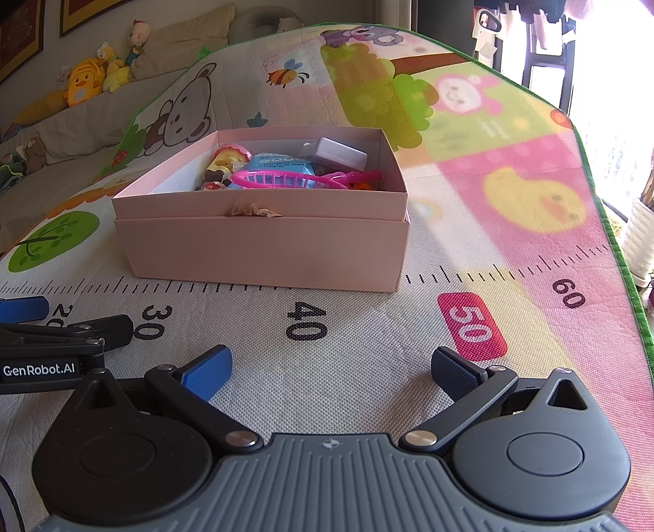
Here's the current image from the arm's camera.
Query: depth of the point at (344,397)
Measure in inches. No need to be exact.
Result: It's 5 in away.
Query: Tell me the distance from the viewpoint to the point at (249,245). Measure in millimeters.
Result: That's 178 mm.
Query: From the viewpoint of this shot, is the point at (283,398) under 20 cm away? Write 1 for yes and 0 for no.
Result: 1
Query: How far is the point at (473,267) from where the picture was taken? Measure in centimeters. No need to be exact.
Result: Depth: 22 cm.
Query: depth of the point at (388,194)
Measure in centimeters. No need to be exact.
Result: Estimated at 16 cm.
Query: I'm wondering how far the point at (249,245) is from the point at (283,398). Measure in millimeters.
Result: Best guess: 91 mm.
